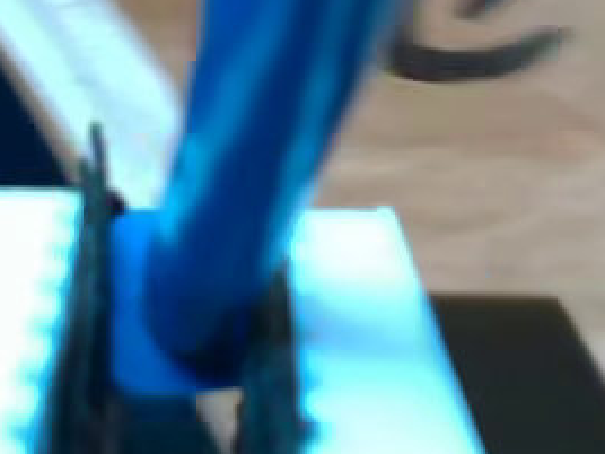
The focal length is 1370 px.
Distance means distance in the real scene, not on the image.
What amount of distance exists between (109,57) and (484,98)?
11.8 cm

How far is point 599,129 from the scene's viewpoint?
41.0 centimetres

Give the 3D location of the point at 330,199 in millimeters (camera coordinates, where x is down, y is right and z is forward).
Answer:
(-9, 9, 458)

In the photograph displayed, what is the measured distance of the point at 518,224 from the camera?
0.449m

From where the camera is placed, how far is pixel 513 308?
96 mm

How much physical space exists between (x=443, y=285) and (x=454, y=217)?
35 millimetres

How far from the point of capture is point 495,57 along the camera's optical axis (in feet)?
1.295

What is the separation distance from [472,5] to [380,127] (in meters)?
0.059

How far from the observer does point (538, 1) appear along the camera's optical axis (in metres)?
0.376

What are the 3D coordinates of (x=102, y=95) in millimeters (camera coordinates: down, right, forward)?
(-43, -66, 451)

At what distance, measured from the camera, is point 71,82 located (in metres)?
0.449

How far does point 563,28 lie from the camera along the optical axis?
15.04 inches

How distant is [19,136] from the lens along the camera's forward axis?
523 millimetres

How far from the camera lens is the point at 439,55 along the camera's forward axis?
1.304ft

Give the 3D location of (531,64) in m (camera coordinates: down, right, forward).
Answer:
(-0.046, 0.064, 0.395)
